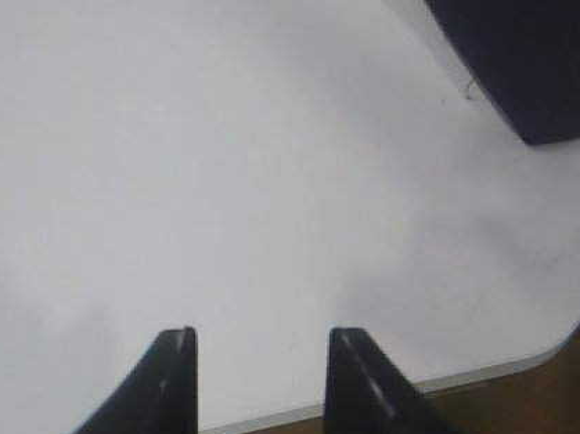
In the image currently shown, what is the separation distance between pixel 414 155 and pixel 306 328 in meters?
0.13

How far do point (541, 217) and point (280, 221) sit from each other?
14.6cm

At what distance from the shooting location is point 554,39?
0.36 meters

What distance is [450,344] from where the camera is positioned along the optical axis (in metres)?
0.35

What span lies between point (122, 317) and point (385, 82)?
23.1 centimetres

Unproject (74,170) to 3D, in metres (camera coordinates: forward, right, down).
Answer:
(0.424, -0.137, -0.029)

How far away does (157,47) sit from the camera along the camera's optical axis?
49.0cm

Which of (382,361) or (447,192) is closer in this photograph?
(382,361)

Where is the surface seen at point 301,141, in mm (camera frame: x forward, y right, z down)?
(431, 7, -48)

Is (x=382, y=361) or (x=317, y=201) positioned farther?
(x=317, y=201)

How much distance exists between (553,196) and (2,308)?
315mm

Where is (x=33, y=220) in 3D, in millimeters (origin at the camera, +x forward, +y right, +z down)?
(403, -154, 2)

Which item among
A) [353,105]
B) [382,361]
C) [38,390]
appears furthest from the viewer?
[353,105]

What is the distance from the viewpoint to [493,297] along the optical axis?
1.197 feet

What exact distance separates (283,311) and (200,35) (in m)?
0.24

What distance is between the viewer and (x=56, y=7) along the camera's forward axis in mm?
523

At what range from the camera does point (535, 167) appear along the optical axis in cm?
41.1

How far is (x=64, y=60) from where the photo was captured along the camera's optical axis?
48.7 centimetres

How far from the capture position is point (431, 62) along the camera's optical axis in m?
0.47

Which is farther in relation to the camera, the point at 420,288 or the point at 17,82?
the point at 17,82

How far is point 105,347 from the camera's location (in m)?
0.35

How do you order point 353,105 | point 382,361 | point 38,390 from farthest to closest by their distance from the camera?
point 353,105
point 38,390
point 382,361

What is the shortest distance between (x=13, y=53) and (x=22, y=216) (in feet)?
0.51
